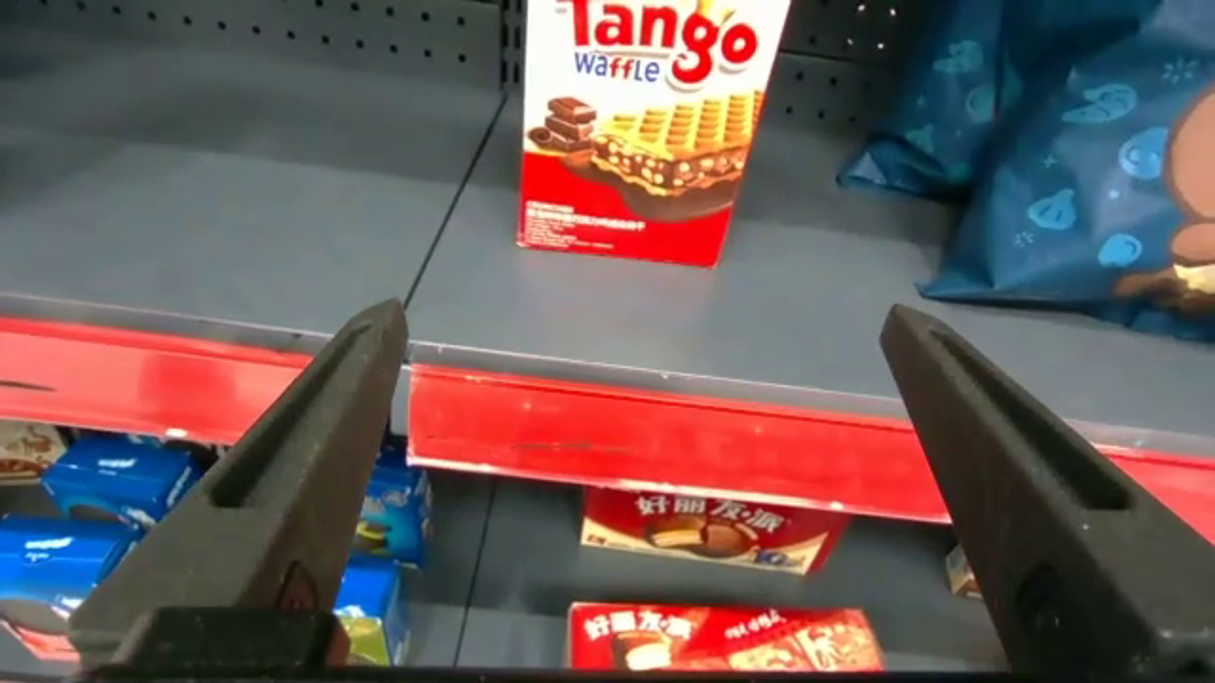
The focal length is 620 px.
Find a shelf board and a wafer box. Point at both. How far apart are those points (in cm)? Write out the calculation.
Shelf board: at (879, 577), depth ≈ 65.7 cm
Wafer box: at (648, 69), depth ≈ 26.1 cm
Offset across the image ≈ 45.9 cm
Depth offset = 65.7 − 26.1 = 39.6 cm
Straight-line distance = √(offset across the image² + depth offset²) = √(45.9² + 39.6²) = 60.6 cm
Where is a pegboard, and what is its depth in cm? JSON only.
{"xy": [403, 36], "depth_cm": 45.2}
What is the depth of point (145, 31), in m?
0.447
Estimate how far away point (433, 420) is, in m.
0.244
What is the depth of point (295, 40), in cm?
45.4
